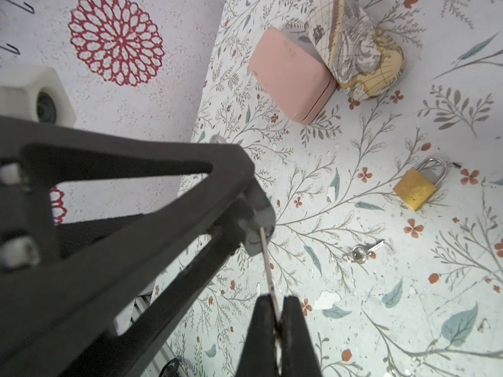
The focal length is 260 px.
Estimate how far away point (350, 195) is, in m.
0.258
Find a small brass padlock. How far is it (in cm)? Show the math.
Location: (415, 189)
Edge pixels: (403, 199), (442, 160)
Size in pixels = sqrt((442 - 403)^2 + (199 - 160)^2) = 55 px
True size: about 4.3 cm
Distance = focal length * true size / size in pixels = 260 * 4.3 / 55 = 20.3 cm
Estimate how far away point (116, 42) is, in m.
0.529
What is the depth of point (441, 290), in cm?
18.8
